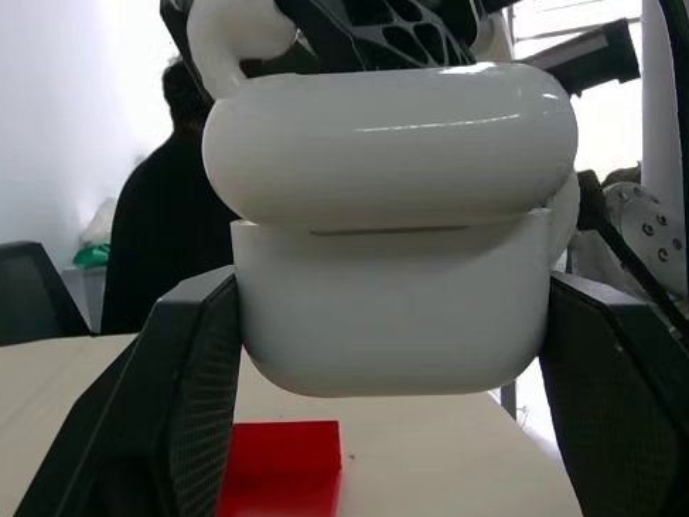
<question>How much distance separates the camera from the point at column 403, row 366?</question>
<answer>8.5 centimeters</answer>
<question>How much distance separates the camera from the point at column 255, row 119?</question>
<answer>7.3 centimeters</answer>
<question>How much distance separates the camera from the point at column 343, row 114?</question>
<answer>7.2 centimeters</answer>
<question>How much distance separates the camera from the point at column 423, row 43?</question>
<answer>12.6 centimeters</answer>
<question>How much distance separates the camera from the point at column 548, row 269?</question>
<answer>8.6 centimeters</answer>
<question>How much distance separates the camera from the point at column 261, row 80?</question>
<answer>7.9 centimeters</answer>
